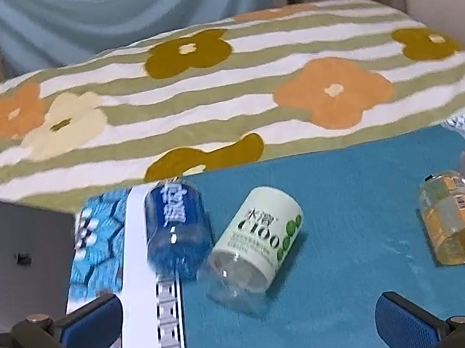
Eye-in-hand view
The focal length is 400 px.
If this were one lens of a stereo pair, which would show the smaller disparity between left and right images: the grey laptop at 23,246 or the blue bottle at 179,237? the grey laptop
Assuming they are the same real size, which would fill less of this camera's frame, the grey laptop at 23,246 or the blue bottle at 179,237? the grey laptop
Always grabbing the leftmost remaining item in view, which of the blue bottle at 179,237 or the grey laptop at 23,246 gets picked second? the blue bottle
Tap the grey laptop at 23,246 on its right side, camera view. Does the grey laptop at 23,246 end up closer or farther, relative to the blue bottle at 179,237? farther
